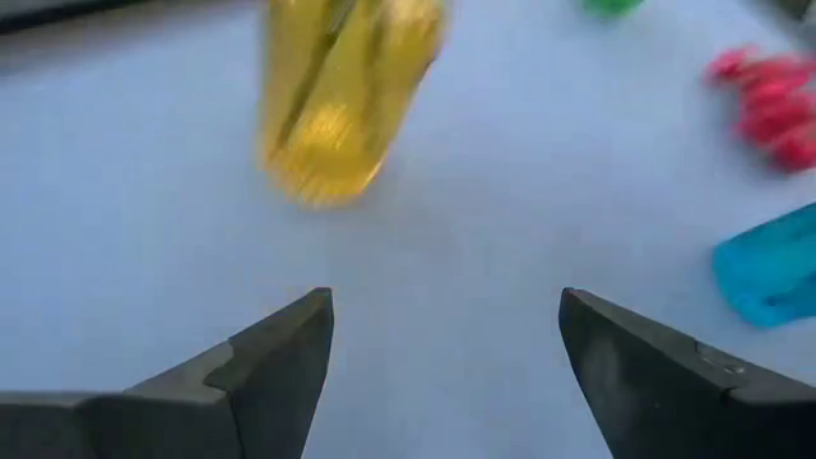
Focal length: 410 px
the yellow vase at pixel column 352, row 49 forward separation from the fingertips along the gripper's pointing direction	2.0 inches
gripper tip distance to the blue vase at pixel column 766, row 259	9.8 inches
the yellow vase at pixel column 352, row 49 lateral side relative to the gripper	left
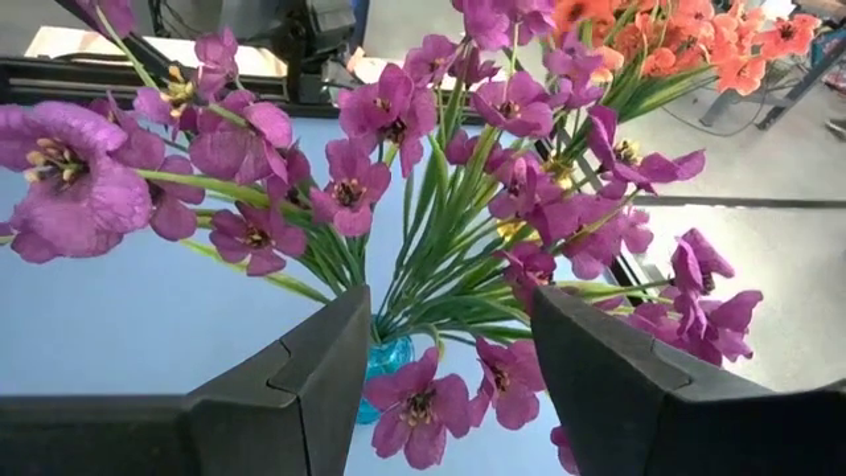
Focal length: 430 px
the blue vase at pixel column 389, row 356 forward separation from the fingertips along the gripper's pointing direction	6.6 inches
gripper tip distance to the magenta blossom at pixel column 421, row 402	1.7 inches
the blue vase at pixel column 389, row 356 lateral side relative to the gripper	left
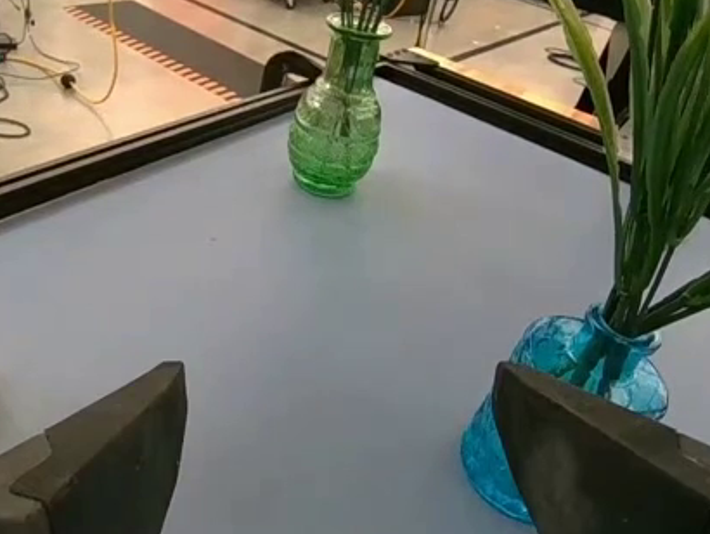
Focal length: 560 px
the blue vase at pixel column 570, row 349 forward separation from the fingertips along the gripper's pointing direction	4.8 inches
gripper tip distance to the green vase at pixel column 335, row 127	14.1 inches
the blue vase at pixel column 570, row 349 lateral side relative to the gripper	right
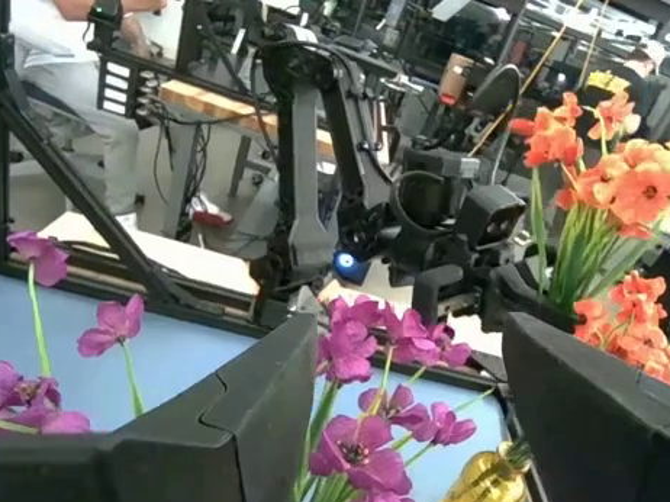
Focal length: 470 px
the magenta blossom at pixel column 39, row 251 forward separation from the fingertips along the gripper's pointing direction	5.1 inches
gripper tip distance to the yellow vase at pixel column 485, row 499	16.3 inches
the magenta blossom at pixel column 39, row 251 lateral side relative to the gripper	left
